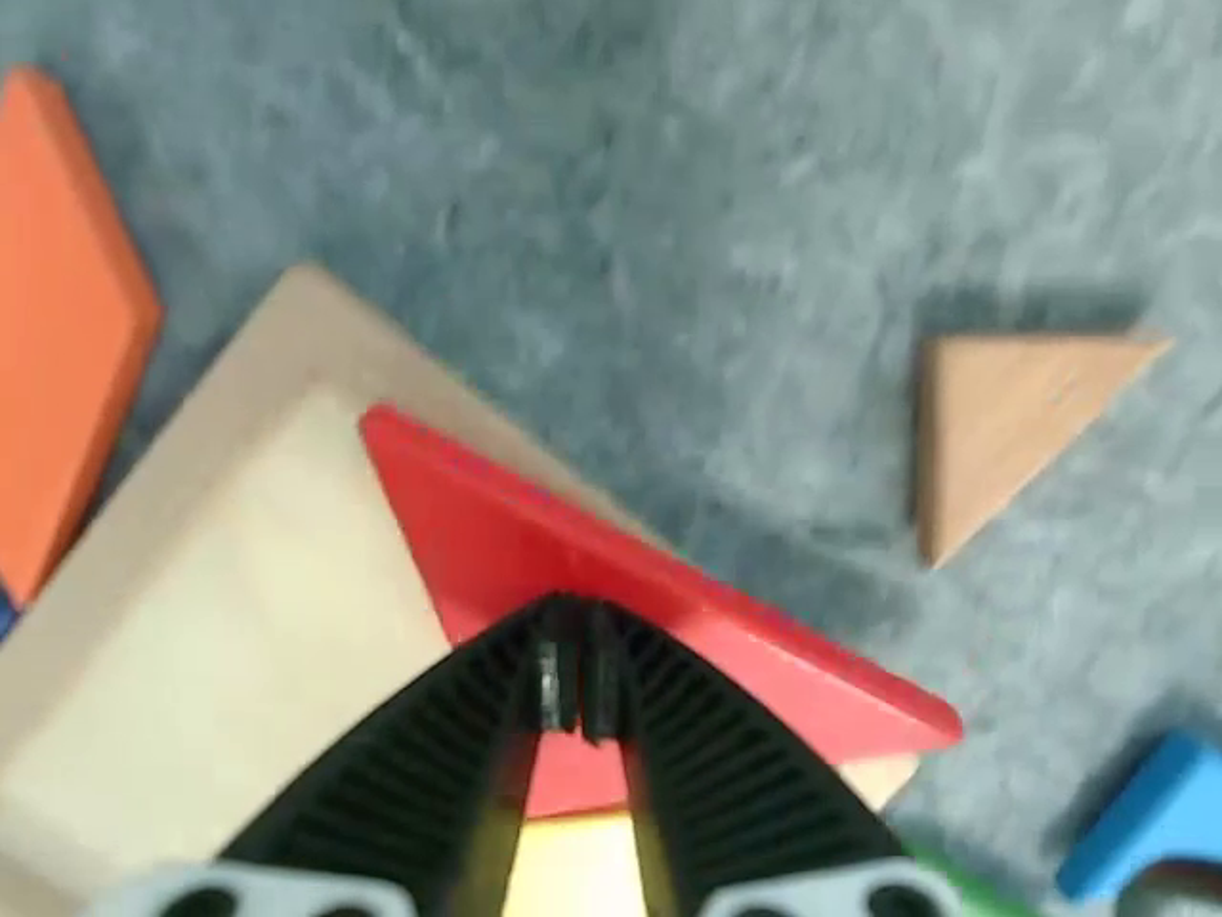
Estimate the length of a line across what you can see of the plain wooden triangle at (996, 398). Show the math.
True span ≈ 2.5 cm
Edge pixels: (938, 337), (1054, 459)
Span in the image = √((1054 - 938)² + (459 - 337)²) = 168 px
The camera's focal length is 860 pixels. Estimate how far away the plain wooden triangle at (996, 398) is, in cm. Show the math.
Distance from the camera = focal length · true span / span in the image = 860 · 2.5 / 168 = 12.8 cm
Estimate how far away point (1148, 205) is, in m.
0.127
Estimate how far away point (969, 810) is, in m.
0.148
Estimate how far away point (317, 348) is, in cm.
11.8
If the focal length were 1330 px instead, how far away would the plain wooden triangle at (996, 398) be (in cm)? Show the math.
Distance from the camera = focal length · true span / span in the image = 1330 · 2.5 / 168 = 19.8 cm
